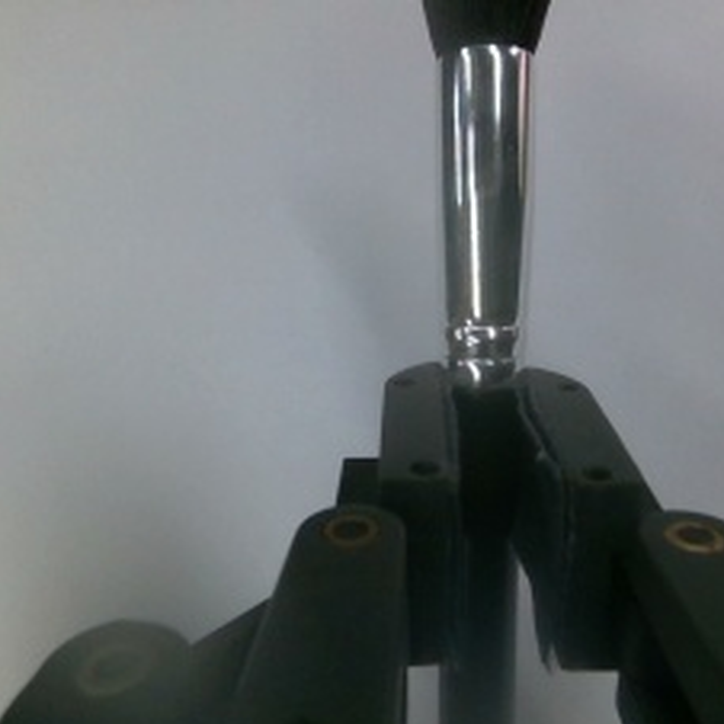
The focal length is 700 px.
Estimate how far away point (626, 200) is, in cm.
17.9
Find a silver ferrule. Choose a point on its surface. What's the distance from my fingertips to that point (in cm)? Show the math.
Where the fingertips would meet: pixel (474, 423), depth ≈ 11.2 cm
Silver ferrule: pixel (482, 72), depth ≈ 7.7 cm
Forward = object depth - fingertip depth = 7.7 - 11.2 = -3.5 cm
Right of the fingertips ≈ -0.2 cm
Down from the fingertips ≈ -4.1 cm
Total distance = √(forward² + right² + down²) = √((-3.5)² + (-0.2)² + (-4.1)²) = 5.4 cm
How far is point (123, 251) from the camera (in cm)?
18.9
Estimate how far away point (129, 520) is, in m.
0.160
